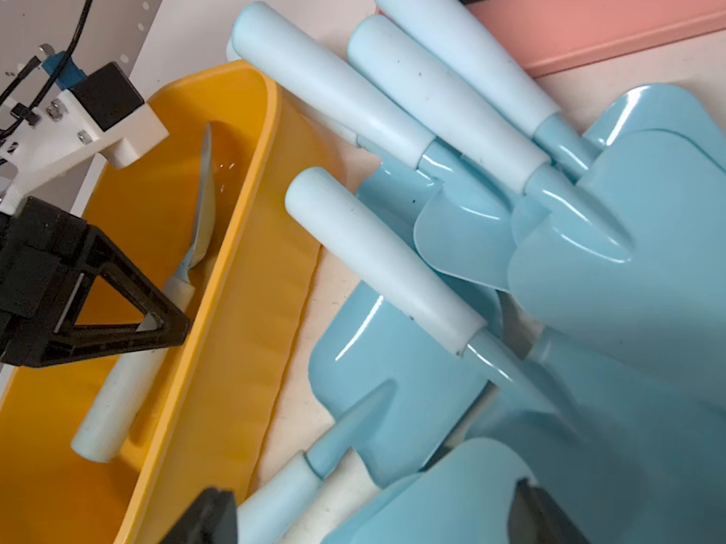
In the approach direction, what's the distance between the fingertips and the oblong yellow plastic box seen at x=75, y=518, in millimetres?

It's 94 mm.

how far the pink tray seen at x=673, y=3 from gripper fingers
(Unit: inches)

Distance is 8.2 in.

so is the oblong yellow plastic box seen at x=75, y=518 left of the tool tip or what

yes

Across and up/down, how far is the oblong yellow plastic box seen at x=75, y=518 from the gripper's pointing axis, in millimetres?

You'd move 151 mm to the left and 141 mm down.

